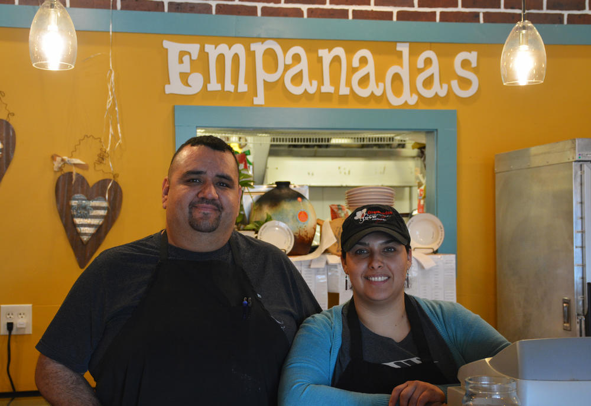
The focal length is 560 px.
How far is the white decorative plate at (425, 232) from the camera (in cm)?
321.7
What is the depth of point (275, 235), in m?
2.990
